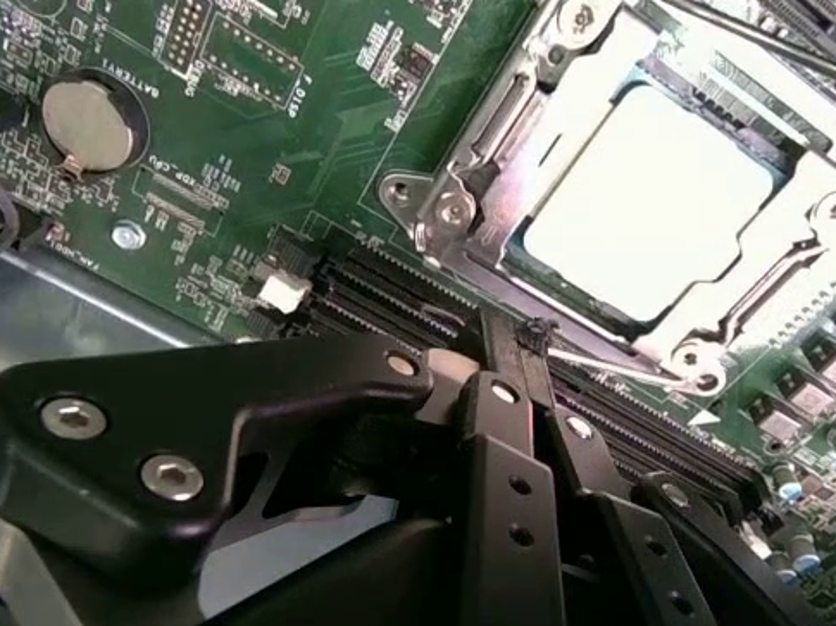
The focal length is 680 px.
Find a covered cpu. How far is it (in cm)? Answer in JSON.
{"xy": [667, 200], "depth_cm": 14.6}
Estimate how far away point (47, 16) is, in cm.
14.2
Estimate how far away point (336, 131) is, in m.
0.15
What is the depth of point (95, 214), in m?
0.17
